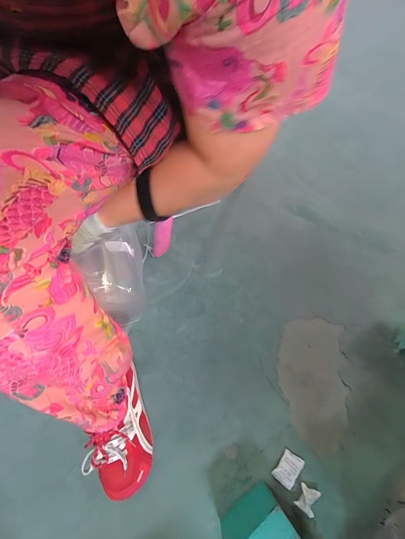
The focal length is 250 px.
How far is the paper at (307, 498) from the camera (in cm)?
43.5
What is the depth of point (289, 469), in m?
0.456
